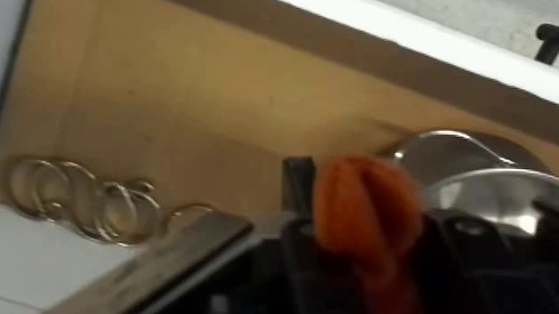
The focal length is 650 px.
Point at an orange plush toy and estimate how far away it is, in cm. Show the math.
Location: (367, 213)
Endpoints: (323, 250), (414, 248)
Size in the image = √((414 − 323)² + (250 − 248)²) = 91 px
Real size ≈ 1.7 cm
Distance from the camera = focal length × real size ÷ size in the image = 650 × 1.7 ÷ 91 = 12.1 cm
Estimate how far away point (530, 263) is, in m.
0.116
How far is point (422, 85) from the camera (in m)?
0.316
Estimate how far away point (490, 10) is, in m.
0.808
